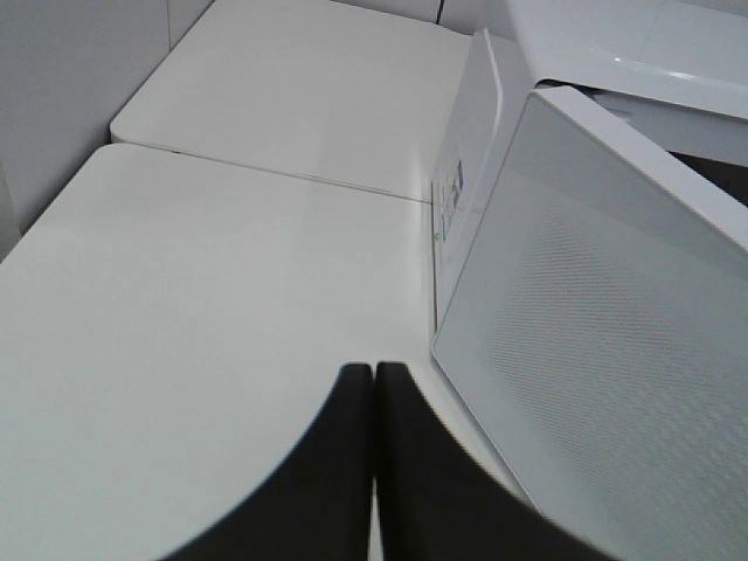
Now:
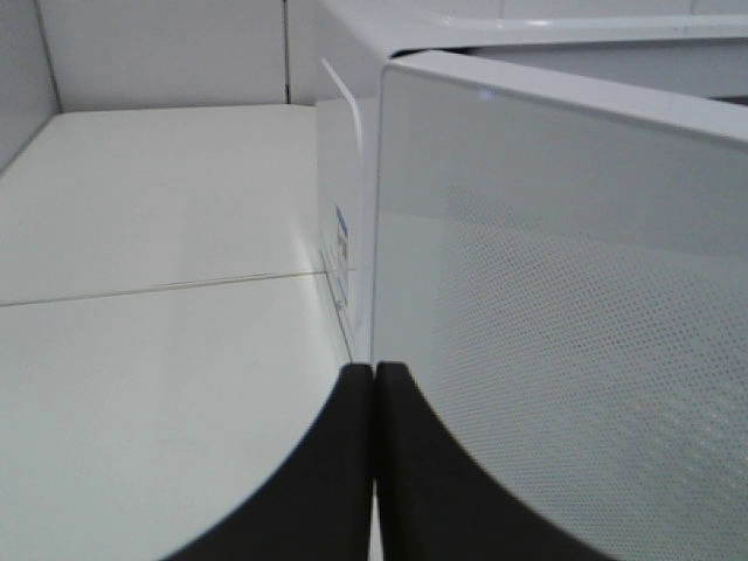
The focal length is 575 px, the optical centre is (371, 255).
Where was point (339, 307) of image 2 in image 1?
[436, 239]
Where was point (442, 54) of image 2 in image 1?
[576, 94]
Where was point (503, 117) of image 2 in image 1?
[602, 164]
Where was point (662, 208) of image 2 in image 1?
[682, 264]
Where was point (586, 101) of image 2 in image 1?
[659, 176]
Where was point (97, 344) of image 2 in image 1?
[248, 211]
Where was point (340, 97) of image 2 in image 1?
[491, 75]
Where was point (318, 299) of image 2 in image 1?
[420, 224]
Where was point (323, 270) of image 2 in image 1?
[430, 201]
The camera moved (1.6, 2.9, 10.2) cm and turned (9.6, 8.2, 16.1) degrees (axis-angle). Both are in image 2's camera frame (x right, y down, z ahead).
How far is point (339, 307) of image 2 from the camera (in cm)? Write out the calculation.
Same point in image 1: (436, 239)
Lens distortion: small
Without the rotation = (436, 239) rotated by (-9.6, -8.2, -16.1) degrees = (361, 329)
Shift in x = 361 - 339 = 22 px
Pixels from centre = 361 - 371 = -10 px
Depth = (focal length · move right - pixels from centre · move ahead) / shift = (575 · 1.6 - (-10) · 10.2) / 22 = (920 - (-102)) / 22 = 1022 / 22 = 46.5 cm
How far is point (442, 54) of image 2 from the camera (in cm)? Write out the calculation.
Same point in image 1: (576, 94)
Lens distortion: small
Without the rotation = (576, 94) rotated by (-9.6, -8.2, -16.1) degrees = (447, 161)
Shift in y = 161 - 54 = 107 px
Pixels from centre = 161 - 255 = -94 px
Depth = (focal length · move down - pixels from centre · move ahead) / shift = (575 · 2.9 - (-94) · 10.2) / 107 = (1667.5 - (-958.8)) / 107 = 2626.3 / 107 = 24.5 cm
